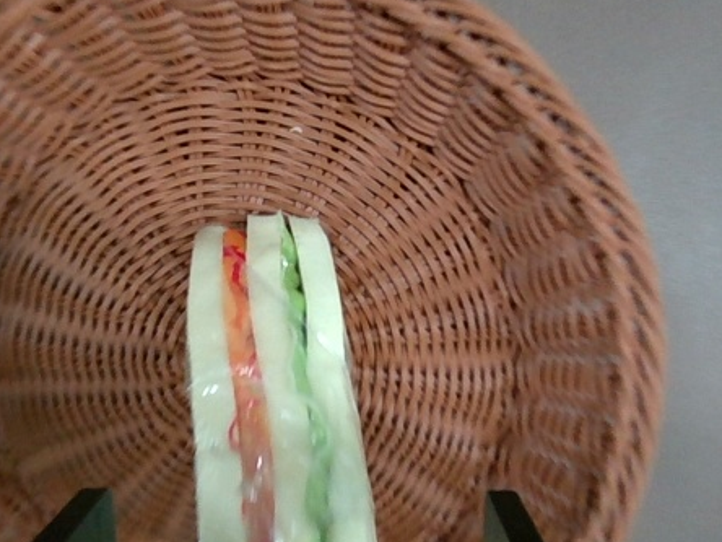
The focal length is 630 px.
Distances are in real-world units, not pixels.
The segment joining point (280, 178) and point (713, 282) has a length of 182 millimetres.
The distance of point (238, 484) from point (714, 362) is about 204 millimetres.
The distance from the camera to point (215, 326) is 201 millimetres.
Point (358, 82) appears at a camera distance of 232 millimetres.
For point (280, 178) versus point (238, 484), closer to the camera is point (238, 484).
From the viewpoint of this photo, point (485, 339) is 248 millimetres away.
